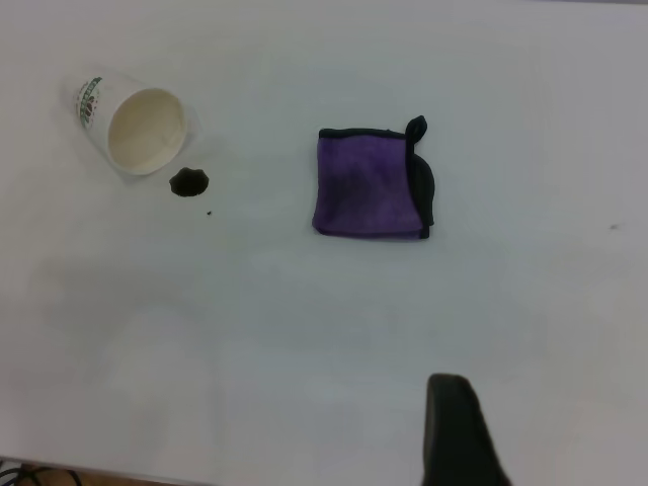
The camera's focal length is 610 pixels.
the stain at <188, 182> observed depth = 24.0 in
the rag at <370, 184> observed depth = 23.0 in
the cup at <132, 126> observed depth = 24.4 in
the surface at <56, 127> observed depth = 26.1 in
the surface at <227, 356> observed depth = 20.2 in
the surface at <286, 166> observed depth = 24.0 in
